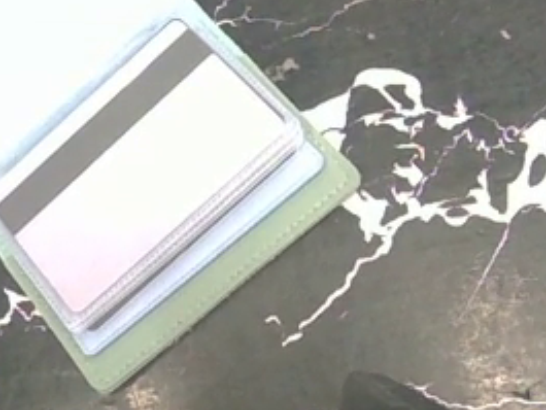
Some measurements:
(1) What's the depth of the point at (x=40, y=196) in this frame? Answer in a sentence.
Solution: Measured from the camera, the point at (x=40, y=196) is 11.0 inches away.
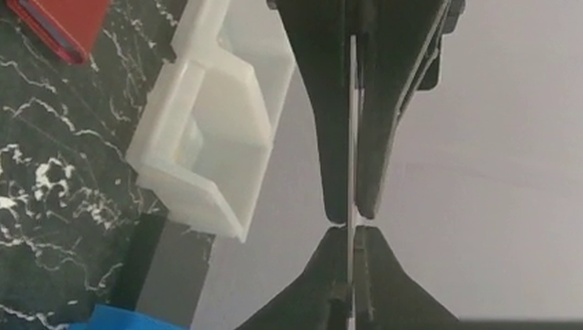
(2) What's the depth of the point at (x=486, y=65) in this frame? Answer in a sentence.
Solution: Measured from the camera, the point at (x=486, y=65) is 33.1 inches away.
